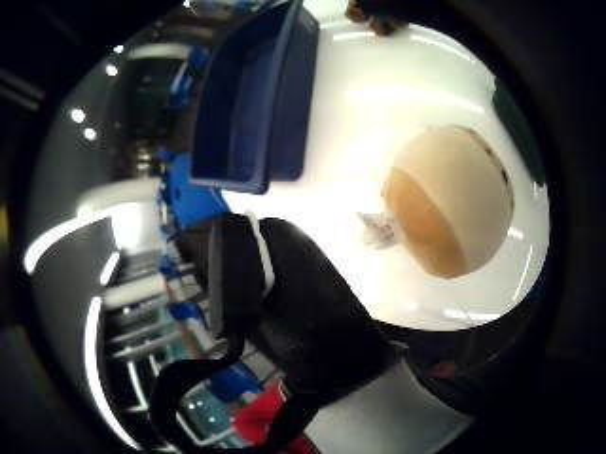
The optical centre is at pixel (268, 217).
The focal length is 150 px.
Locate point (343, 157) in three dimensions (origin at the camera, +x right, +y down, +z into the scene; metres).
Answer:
(0.100, -0.080, 0.175)

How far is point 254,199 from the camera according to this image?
30.3cm

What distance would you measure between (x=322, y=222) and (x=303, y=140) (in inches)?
4.84

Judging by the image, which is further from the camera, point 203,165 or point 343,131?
point 203,165

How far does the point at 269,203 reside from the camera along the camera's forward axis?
0.276 metres

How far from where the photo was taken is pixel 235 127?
0.958 feet

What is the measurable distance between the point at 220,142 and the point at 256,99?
4.74 inches

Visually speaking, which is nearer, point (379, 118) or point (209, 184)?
point (379, 118)

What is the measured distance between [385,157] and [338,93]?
115mm

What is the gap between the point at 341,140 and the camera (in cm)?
17.1

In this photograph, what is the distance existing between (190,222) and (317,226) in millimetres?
674

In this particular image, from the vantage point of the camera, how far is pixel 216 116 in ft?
0.890

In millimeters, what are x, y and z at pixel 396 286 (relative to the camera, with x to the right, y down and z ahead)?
(169, 92, 142)

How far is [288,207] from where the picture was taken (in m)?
0.249

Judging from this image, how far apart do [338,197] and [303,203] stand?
0.182 feet

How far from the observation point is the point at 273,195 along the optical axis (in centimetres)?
26.7

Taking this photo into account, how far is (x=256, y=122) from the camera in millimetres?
250

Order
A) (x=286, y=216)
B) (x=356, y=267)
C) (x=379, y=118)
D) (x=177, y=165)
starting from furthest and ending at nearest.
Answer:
1. (x=177, y=165)
2. (x=286, y=216)
3. (x=356, y=267)
4. (x=379, y=118)

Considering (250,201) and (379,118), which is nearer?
(379,118)

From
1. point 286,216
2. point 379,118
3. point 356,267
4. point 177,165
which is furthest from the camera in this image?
point 177,165

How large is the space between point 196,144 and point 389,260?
38.7cm

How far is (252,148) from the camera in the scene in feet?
0.869

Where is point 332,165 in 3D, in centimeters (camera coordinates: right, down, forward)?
(8.8, -7.2, 18.8)
